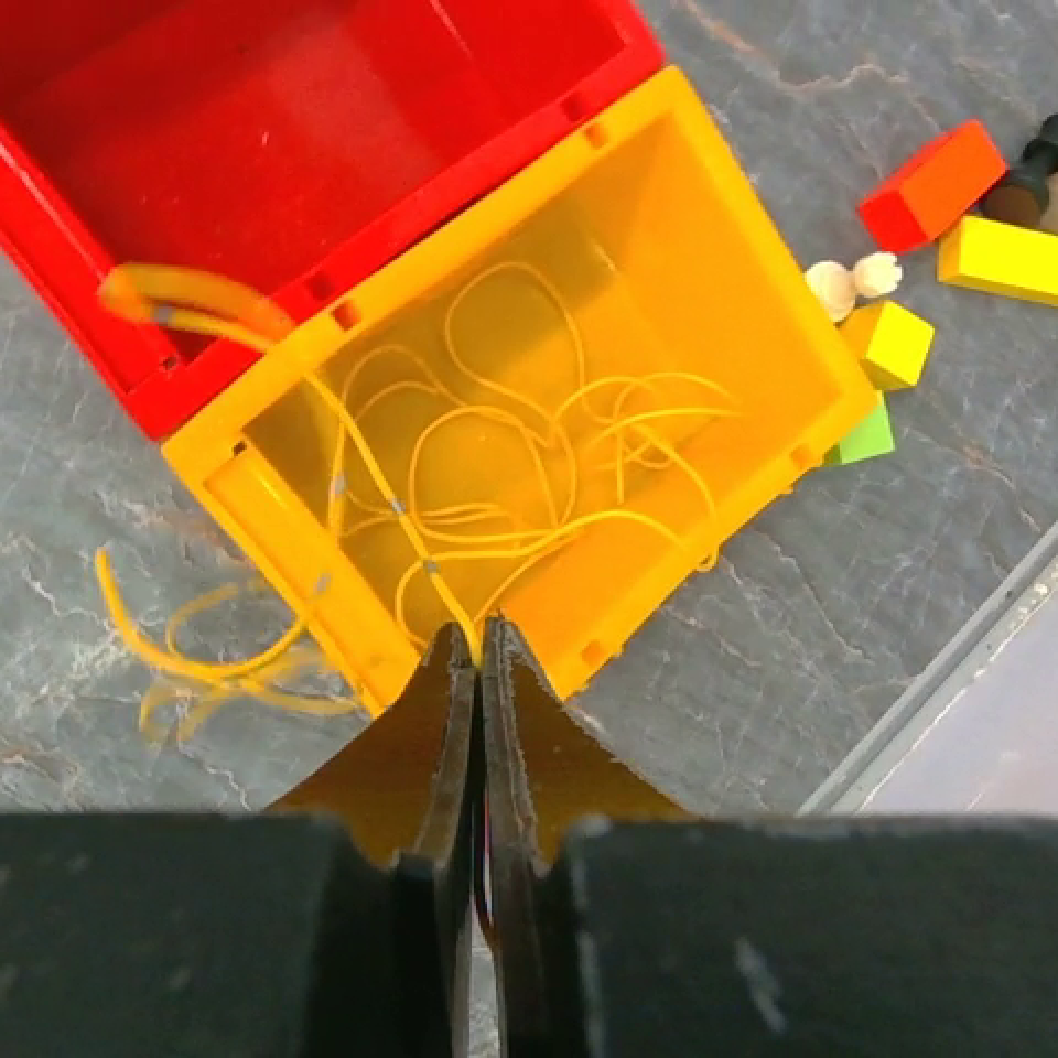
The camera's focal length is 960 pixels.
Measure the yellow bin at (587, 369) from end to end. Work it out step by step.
Actual size ~ 18.0 cm
Opposite edges: (298, 609), (790, 259)
Size in pixels = sqrt((790 - 298)**2 + (609 - 259)**2) = 604 px
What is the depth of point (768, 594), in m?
0.374
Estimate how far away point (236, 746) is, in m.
0.313
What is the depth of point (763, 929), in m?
0.032
